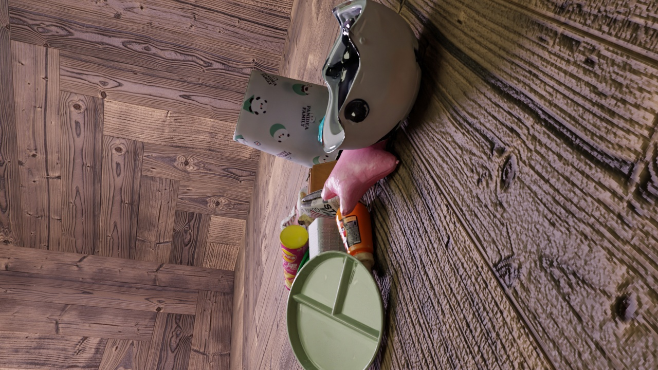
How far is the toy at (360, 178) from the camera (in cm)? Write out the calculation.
Edges: (325, 199), (385, 141)
Physical size parallel to the image plane ≈ 15.6 cm
Size in the image = √((385 − 325)² + (199 − 141)²) = 83 px
Focal length ≈ 470 px
Distance from the camera = focal length × physical size ÷ size in the image = 470 × 15.6 ÷ 83 = 88.3 cm
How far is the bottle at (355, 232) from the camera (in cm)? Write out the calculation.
Edges: (357, 203), (371, 270)
Physical size parallel to the image plane ≈ 12.9 cm
Size in the image = √((371 − 357)² + (270 − 203)²) = 68 px
Distance from the camera = focal length × physical size ÷ size in the image = 470 × 12.9 ÷ 68 = 89.2 cm
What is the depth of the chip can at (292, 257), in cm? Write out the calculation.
Edges: (284, 228), (290, 289)
Physical size parallel to the image plane ≈ 16.0 cm
Size in the image = √((290 − 284)² + (289 − 228)²) = 61 px
Distance from the camera = focal length × physical size ÷ size in the image = 470 × 16.0 ÷ 61 = 123.3 cm
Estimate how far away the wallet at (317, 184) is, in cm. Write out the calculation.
Edges: (319, 164), (319, 217)
Physical size parallel to the image plane ≈ 12.3 cm
Size in the image = 217 − 164 = 53 px
Distance from the camera = focal length × physical size ÷ size in the image = 470 × 12.3 ÷ 53 = 109.1 cm
